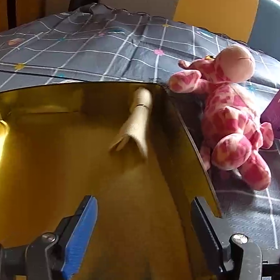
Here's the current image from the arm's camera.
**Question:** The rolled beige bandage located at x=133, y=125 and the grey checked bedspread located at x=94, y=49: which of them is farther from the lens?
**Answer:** The grey checked bedspread is deeper.

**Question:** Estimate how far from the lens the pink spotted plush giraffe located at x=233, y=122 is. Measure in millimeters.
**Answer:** I'd estimate 222 mm.

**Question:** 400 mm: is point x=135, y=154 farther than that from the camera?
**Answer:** No

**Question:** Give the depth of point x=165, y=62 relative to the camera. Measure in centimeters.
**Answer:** Looks like 48.0 cm.

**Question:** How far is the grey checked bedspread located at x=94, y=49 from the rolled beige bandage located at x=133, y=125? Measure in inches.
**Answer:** Roughly 12.9 in.

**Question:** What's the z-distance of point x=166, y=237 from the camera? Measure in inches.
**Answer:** Approximately 7.5 in.

